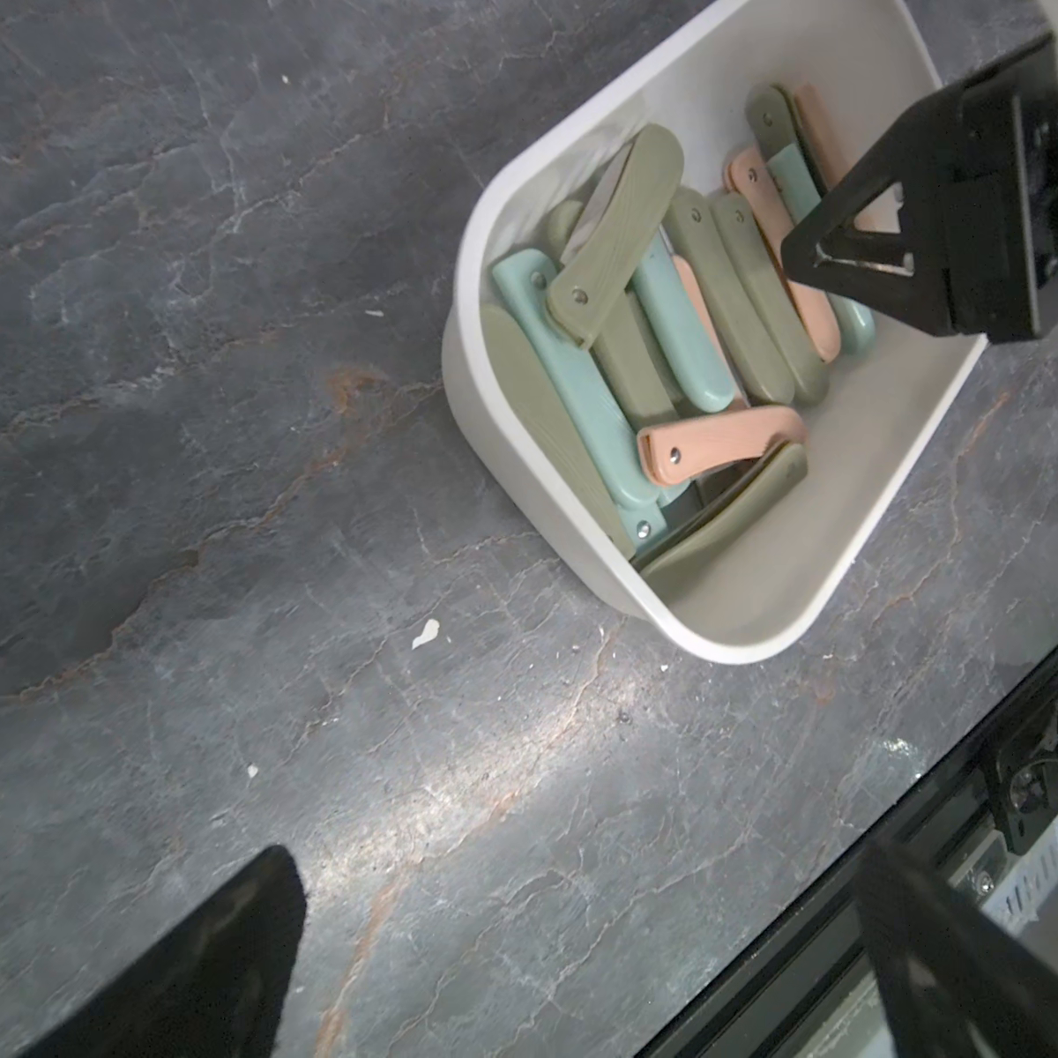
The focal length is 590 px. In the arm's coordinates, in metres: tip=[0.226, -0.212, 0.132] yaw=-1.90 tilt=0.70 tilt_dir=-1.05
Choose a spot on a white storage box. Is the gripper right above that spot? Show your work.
White storage box: at (851, 46)
Going straight down, the gripper lands at: (401, 705)
Error right in the image ≈ 0.172 m
Error up in the image ≈ 0.248 m
Image right, in the arm's axes = (cos(yaw), sin(yaw)) = (cos(-1.90), sin(-1.90)) = (-0.323, -0.946)
Image up, in the arm's axes = (-sin(yaw), cos(yaw)) = (0.946, -0.323)
Move = error right × image right + error up × image up = 0.172 × (-0.323, -0.946) + 0.248 × (0.946, -0.323) = (0.179, -0.243) m
New position = tip + move = (0.226, -0.212) + (0.179, -0.243) = (0.405, -0.455) m
Length of the move = √(0.179² + (-0.243)²) = 0.302 m
Lined up (within 0.02 m)? 0.302 ≥ 0.02, so no
